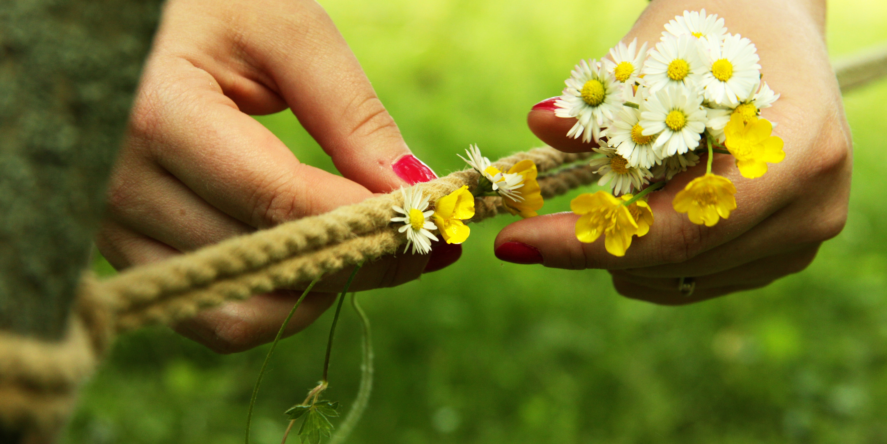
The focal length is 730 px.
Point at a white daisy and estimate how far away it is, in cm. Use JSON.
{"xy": [589, 100], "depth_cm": 21.6}
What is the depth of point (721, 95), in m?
0.198
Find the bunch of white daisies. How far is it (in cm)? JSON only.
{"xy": [663, 98], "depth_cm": 19.9}
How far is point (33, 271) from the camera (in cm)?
12.1
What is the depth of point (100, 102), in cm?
12.2
